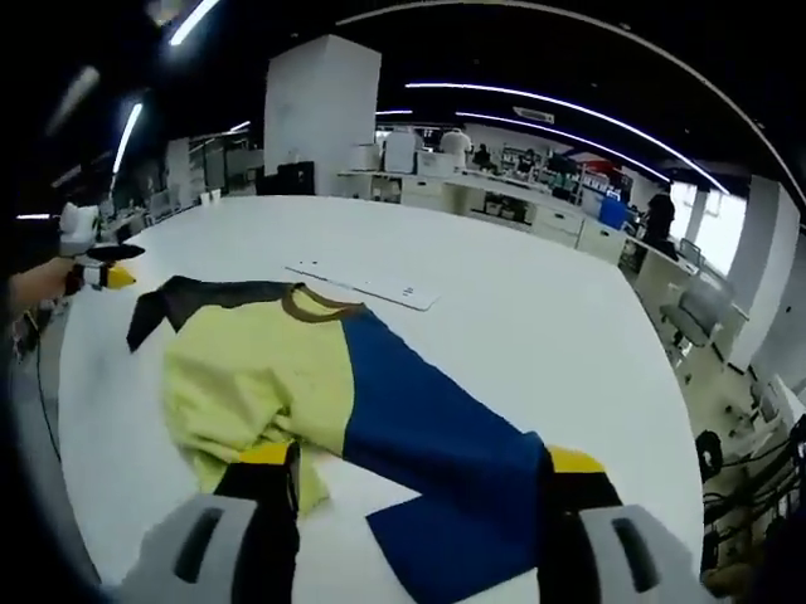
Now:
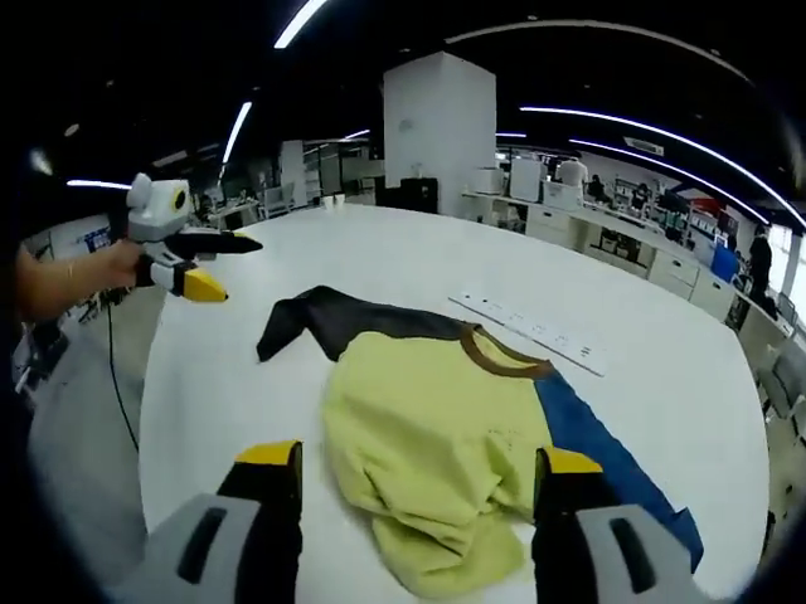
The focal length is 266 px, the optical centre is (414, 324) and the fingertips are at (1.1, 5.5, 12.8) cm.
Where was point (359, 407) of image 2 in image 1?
[184, 363]
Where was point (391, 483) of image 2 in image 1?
[194, 418]
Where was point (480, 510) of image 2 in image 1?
[261, 434]
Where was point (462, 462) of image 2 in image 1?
[242, 392]
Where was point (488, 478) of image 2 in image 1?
[268, 407]
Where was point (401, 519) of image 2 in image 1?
[200, 446]
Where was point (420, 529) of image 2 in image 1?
[215, 455]
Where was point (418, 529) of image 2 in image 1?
[214, 455]
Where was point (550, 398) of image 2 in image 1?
[357, 334]
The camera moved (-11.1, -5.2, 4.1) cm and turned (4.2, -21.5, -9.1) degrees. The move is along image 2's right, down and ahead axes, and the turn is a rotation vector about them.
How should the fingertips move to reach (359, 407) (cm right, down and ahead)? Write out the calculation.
Match in image 1: (184, 363)
Lens distortion: too large to triangulate
Depth by eye ~ 23.0 cm
Right of the camera ~ -5.0 cm
Down from the camera ~ 7.5 cm
From the fingertips = (right, down, depth) - fingertips = (-5.0, 7.5, 23.0) - (1.1, 5.5, 12.8) = (-6.1, 2.0, 10.2) cm
Is that point where the fingertips would close? no
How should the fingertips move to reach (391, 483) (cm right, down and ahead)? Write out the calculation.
Match in image 1: (194, 418)
Lens distortion: too large to triangulate
Depth by eye ~ 16.9 cm
Right of the camera ~ -1.7 cm
Down from the camera ~ 11.6 cm
From the fingertips = (right, down, depth) - fingertips = (-1.7, 11.6, 16.9) - (1.1, 5.5, 12.8) = (-2.8, 6.1, 4.1) cm
Is that point where the fingertips would close? no
